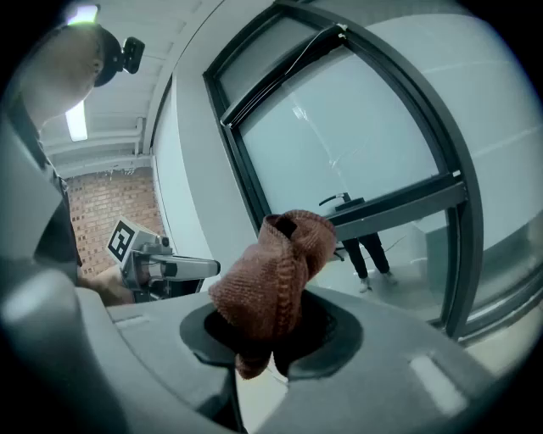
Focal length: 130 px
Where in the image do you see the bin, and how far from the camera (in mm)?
bin not visible
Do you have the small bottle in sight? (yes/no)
no
Say how far point (349, 190) is from point (254, 160). Answer in mm. Number only.
552
How much distance lies between the bunched brown cloth at (277, 271) and point (309, 245), point to point (mm)? Number only.
24
depth check: point (287, 241) beyond point (178, 219)? (yes/no)
no
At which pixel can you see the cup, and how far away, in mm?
not in this picture
